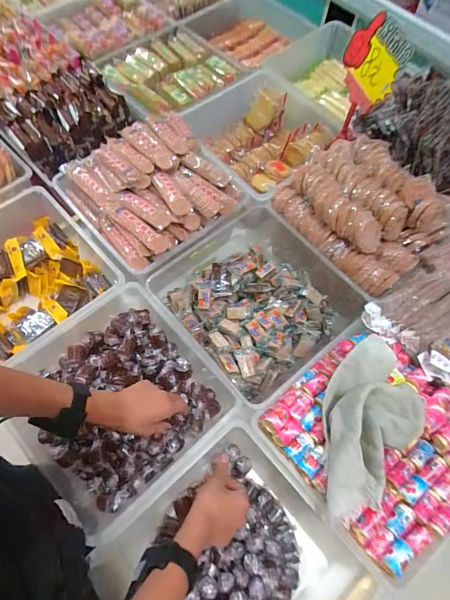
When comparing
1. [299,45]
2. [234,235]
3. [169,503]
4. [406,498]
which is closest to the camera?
[406,498]

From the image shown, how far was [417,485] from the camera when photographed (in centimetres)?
48.3

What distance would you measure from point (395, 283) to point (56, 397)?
0.558 meters

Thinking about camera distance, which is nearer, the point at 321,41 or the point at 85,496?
the point at 85,496

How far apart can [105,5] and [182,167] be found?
0.628 m

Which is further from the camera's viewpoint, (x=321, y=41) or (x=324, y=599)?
(x=321, y=41)

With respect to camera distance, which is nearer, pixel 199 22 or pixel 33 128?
pixel 33 128

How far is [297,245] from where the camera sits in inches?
28.74

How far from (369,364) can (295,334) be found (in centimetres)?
18.5

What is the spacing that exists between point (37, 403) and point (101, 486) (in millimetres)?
217

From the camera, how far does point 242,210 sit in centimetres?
68.1

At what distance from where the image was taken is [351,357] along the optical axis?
0.501m

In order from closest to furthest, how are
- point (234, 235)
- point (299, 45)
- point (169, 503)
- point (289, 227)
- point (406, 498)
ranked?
point (406, 498), point (169, 503), point (289, 227), point (234, 235), point (299, 45)

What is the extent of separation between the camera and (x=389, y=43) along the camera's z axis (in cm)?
58.5

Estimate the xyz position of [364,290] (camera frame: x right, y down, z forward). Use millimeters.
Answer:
(246, -15, 612)

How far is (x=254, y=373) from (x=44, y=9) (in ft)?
3.548

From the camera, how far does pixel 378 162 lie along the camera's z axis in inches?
24.99

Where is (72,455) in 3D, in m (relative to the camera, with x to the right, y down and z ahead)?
(-0.245, 0.249, 0.522)

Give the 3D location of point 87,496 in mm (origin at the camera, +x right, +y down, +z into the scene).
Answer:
(-218, 313, 516)

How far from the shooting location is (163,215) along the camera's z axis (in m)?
0.623

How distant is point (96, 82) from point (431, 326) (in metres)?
0.853

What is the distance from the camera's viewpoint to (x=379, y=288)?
23.39 inches

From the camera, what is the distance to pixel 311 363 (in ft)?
1.831
